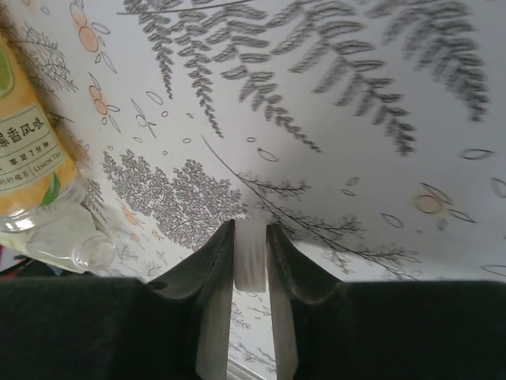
Which direction, left or right from the camera's perspective, does the white bottle cap located at (251, 255) travel if someone pushes it directly away from the lemon tea bottle located at (24, 134)? -> Right
In a top-to-bottom list of what's in the photo, would the white bottle cap located at (251, 255) be placed ahead of the lemon tea bottle located at (24, 134)? -> No
